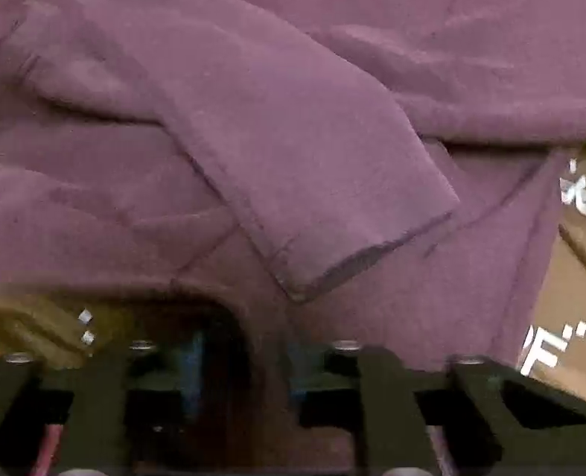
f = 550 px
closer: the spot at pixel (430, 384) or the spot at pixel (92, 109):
spot at pixel (430, 384)
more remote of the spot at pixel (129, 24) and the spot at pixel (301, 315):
spot at pixel (129, 24)
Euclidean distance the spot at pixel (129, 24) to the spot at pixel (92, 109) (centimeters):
4.7
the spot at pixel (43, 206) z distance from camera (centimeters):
20.8
